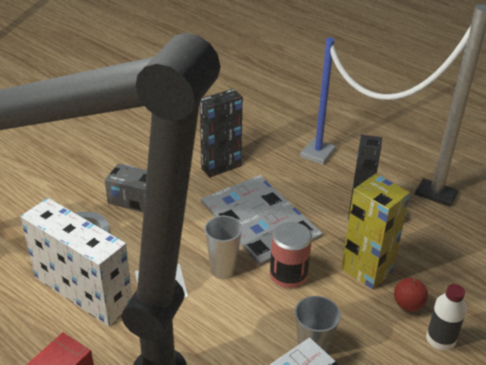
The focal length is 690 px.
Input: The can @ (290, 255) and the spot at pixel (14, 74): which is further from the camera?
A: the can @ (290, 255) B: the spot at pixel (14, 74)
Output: B
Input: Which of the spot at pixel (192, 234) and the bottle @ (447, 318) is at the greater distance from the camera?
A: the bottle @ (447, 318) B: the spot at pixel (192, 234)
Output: B
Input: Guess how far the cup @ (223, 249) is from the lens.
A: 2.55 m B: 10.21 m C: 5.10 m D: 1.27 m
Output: D
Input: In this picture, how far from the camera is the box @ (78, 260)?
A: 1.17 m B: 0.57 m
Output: A
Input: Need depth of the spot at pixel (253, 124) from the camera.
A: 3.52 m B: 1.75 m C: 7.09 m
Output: B
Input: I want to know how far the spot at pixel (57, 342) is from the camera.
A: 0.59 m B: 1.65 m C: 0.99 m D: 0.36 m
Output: C
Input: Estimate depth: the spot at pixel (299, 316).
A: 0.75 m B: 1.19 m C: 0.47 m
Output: B
